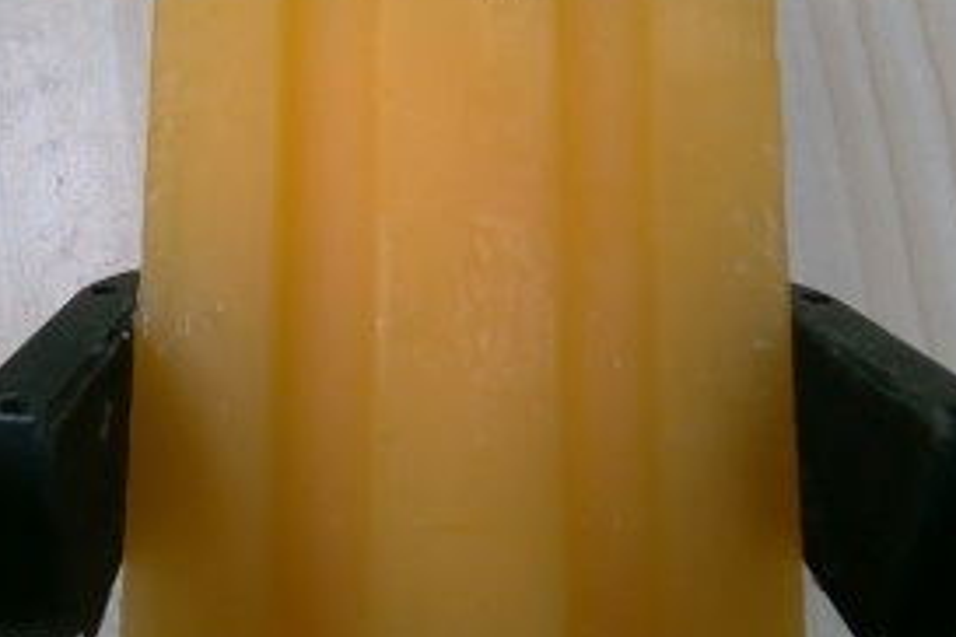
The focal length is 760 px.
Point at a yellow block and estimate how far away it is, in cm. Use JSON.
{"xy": [453, 187], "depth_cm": 7.7}
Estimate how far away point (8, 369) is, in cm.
7.0
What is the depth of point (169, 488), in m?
0.074
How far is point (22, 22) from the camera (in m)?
0.175
